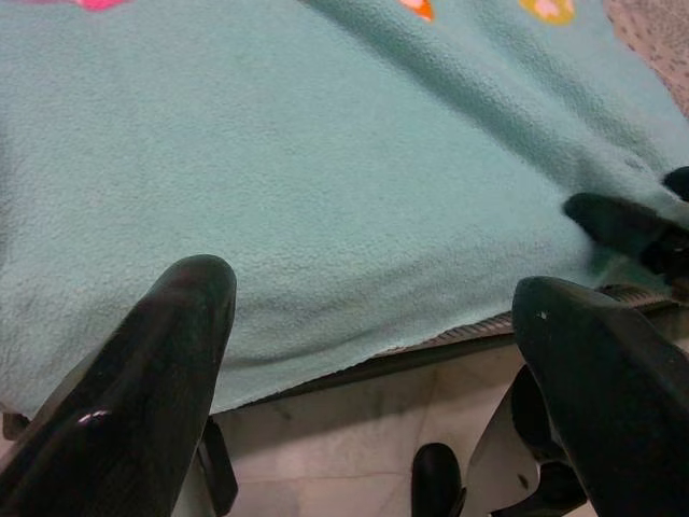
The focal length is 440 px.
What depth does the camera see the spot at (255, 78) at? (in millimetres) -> The camera is 219 mm from the spot at (255, 78).
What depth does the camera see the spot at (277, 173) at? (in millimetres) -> The camera is 201 mm from the spot at (277, 173).
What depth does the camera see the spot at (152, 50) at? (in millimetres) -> The camera is 208 mm from the spot at (152, 50).
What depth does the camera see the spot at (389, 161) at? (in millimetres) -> The camera is 223 mm from the spot at (389, 161).
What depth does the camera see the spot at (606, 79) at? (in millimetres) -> The camera is 315 mm from the spot at (606, 79).
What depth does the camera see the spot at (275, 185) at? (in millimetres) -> The camera is 198 mm from the spot at (275, 185).
